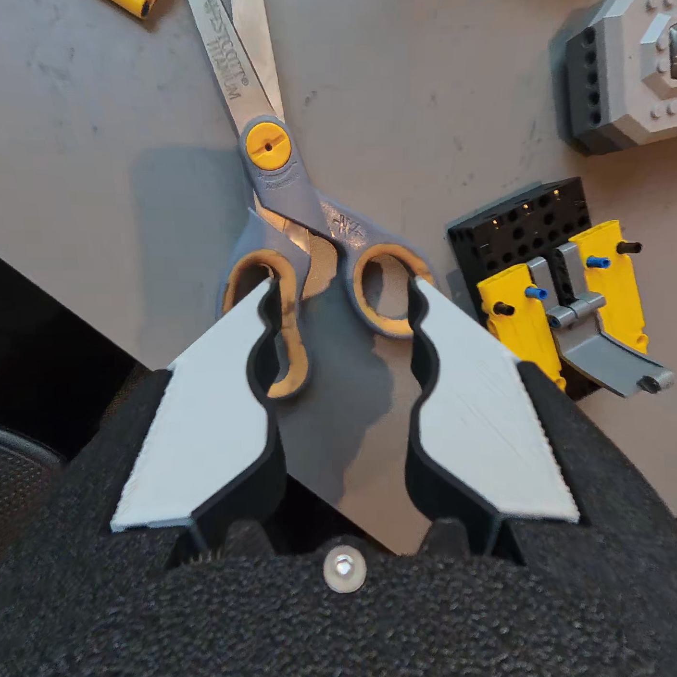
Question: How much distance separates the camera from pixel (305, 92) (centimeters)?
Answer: Roughly 16.1cm

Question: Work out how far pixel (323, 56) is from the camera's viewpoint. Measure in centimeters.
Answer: Roughly 15.9cm

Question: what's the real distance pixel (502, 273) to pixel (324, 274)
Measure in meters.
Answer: Roughly 0.080m

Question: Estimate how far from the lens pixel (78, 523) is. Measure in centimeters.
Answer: Roughly 6.3cm

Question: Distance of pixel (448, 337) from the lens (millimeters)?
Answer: Roughly 103mm

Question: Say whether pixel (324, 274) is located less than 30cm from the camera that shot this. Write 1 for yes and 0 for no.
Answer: 1

